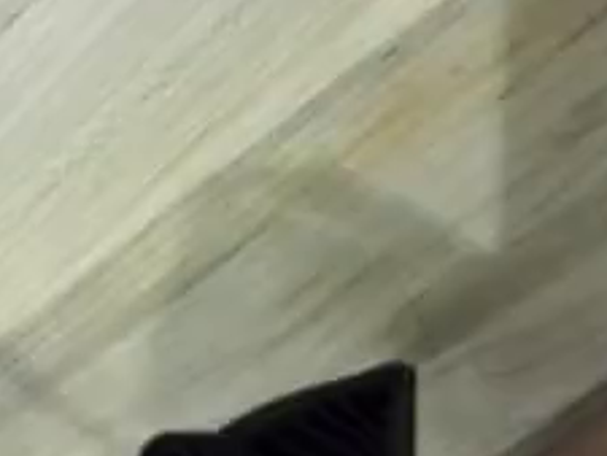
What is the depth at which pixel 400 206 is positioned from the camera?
20.1 centimetres

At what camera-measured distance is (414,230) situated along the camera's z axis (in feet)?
0.663

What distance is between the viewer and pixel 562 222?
0.195m

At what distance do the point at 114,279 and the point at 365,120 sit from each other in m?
0.066

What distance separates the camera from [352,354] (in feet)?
0.703

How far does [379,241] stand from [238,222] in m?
0.030

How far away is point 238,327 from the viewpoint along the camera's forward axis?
218mm

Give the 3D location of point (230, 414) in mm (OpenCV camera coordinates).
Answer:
(-16, 43, 225)

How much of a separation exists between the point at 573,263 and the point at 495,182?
24 mm

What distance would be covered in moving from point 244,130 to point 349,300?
41 mm

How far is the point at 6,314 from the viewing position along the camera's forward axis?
0.747 ft

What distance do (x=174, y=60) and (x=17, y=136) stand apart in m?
0.038

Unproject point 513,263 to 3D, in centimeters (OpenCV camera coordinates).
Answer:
(4.4, 0.7, 20.0)

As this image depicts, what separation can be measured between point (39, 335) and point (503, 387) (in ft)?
0.343

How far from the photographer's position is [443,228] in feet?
0.658

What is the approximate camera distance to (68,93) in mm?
208

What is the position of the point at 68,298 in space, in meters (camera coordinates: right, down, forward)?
(-0.051, 0.016, 0.223)

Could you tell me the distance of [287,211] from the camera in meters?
0.206
